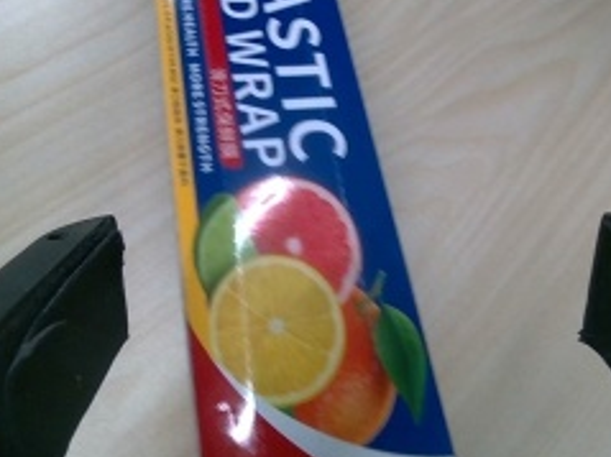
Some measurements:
Find the box and give the pixel.
Answer:
(297, 284)
